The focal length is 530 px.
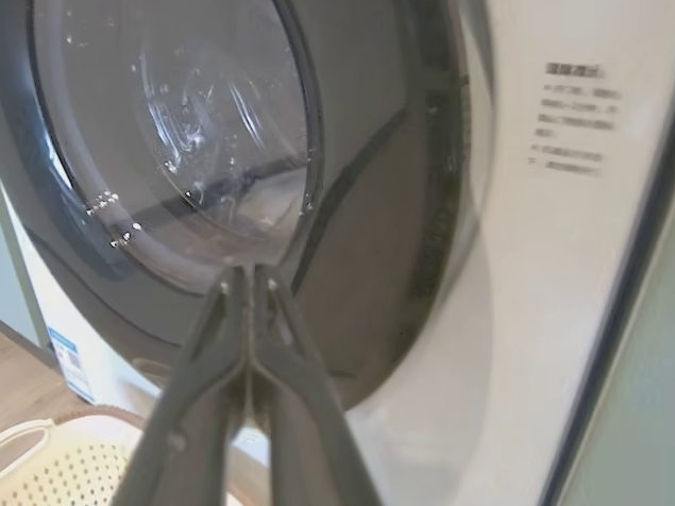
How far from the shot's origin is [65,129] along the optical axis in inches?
18.03

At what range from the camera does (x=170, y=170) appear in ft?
1.39

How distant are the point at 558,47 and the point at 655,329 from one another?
0.14m

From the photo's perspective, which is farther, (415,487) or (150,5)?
(415,487)

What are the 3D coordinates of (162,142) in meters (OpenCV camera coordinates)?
(-0.147, -0.092, 0.415)

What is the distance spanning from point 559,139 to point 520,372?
138 mm

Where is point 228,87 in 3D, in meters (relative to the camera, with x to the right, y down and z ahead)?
(-0.075, -0.112, 0.341)

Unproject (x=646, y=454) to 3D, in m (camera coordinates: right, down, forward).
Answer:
(0.161, 0.106, 0.306)

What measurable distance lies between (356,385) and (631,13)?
0.23 metres

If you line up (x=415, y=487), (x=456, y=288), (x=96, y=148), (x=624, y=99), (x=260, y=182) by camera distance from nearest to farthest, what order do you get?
(x=624, y=99) → (x=456, y=288) → (x=260, y=182) → (x=415, y=487) → (x=96, y=148)

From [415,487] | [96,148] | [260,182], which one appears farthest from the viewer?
[96,148]

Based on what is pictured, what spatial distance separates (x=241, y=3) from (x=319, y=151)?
10.8cm

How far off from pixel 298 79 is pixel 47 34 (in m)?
0.27

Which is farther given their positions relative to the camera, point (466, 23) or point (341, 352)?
point (341, 352)

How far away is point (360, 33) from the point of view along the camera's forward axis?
0.753 feet

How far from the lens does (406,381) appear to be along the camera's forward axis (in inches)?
14.46

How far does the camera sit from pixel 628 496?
1.063ft

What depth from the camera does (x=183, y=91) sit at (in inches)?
14.60

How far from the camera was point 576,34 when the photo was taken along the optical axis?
0.22 metres

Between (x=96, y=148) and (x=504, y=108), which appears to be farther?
(x=96, y=148)

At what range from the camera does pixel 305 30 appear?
0.25 meters

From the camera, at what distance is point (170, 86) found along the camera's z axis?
1.235 ft

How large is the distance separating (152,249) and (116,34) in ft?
0.63
